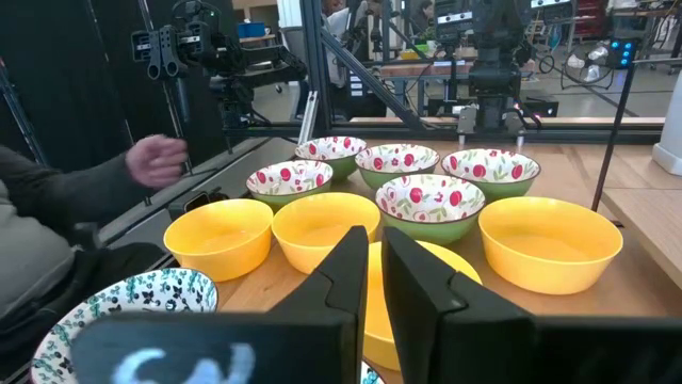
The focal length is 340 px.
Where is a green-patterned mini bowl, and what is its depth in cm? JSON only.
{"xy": [429, 204], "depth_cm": 43.2}
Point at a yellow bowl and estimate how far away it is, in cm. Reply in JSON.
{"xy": [552, 243], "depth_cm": 36.7}
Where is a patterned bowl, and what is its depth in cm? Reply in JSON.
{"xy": [503, 171], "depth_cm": 48.6}
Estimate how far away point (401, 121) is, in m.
0.78
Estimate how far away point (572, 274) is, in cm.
29.2
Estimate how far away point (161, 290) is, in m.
0.32
